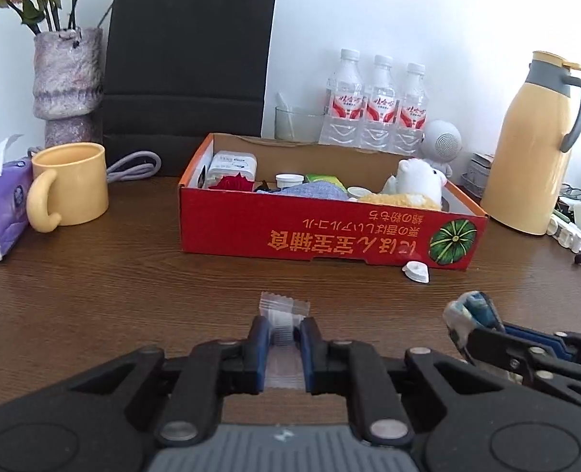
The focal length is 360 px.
> What's the range from the camera to the black paper bag near (186,70)? A rough figure will do.
48 cm
> Can you tell if the yellow thermos near (532,152) is more than 100 cm away from the camera? Answer yes or no.
no
> Is the white cap near (415,273) out past 81 cm from the camera? Answer yes or no.
no
> Estimate the depth separation of the yellow mug near (71,190) relative to pixel (387,334). A rough figure will do.
7 cm
> Guess how far pixel (409,317) is from the lens. A rough figure will do.
30 cm
> So how far away from us is pixel (170,332) in this picture? A rough figure will do.
25 cm
> Is the plush sheep near (417,178) nearer to the point the photo was taken from than pixel (81,339)? Answer yes or no.
no
> Let me know whether the red cardboard box near (326,241) is farther from the camera than 54 cm. Answer yes or no.
no
